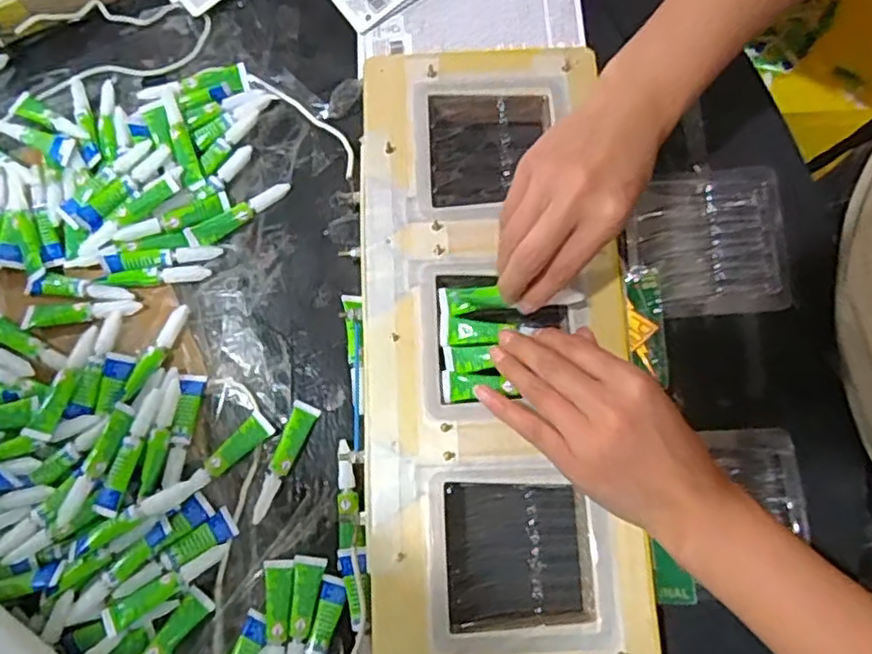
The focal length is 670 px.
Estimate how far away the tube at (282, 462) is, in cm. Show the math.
Edges: (308, 404), (256, 524)
Actual size ≈ 8.8 cm
Size in the image = √((308 − 256)² + (524 − 404)²) = 131 px
Distance from the camera = focal length × actual size ÷ size in the image = 670 × 8.8 ÷ 131 = 45.0 cm
